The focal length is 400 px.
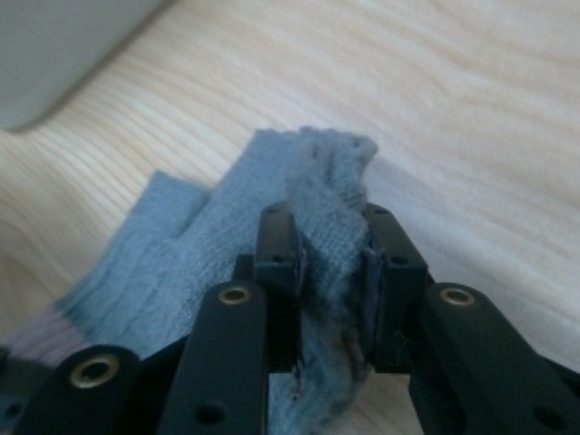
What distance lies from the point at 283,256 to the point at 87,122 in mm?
180

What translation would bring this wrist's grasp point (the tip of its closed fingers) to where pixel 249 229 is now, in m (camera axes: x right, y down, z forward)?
(-0.020, -0.003, 0.014)

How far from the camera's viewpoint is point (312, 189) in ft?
0.348

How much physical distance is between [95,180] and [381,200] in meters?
0.137

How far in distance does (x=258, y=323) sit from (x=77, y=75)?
0.215 meters

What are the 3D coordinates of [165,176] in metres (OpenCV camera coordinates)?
(-0.053, -0.017, 0.168)

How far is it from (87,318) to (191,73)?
0.429 ft

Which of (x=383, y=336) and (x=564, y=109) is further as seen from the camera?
(x=564, y=109)

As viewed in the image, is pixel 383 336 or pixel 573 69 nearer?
pixel 383 336

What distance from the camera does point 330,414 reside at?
9.0cm

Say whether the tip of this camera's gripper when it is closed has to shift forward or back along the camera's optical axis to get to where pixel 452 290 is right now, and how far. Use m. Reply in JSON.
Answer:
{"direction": "back", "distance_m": 0.039}

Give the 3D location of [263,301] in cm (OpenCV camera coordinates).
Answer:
(-0.5, 1.5, 6.9)

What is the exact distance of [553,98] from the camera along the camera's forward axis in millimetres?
151

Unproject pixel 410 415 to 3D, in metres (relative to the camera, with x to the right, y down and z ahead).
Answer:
(0.036, 0.060, 0.118)

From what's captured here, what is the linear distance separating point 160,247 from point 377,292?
98 millimetres

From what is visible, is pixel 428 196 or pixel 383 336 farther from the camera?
pixel 428 196

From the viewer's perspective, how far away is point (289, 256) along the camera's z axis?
0.078m

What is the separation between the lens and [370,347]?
0.274 feet

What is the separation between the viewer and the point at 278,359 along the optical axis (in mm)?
80

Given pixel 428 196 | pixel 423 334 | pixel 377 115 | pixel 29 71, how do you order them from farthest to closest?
pixel 29 71 → pixel 377 115 → pixel 428 196 → pixel 423 334

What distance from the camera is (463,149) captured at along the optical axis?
15.1 cm

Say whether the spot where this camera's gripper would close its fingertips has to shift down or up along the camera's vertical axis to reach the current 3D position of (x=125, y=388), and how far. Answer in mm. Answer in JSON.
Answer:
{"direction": "down", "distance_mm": 17}

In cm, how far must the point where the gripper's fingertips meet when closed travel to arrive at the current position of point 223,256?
3.1

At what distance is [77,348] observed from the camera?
0.144 meters

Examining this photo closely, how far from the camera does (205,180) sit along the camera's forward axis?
6.86 inches

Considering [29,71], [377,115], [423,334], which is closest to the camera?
[423,334]

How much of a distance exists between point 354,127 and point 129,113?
0.119 meters
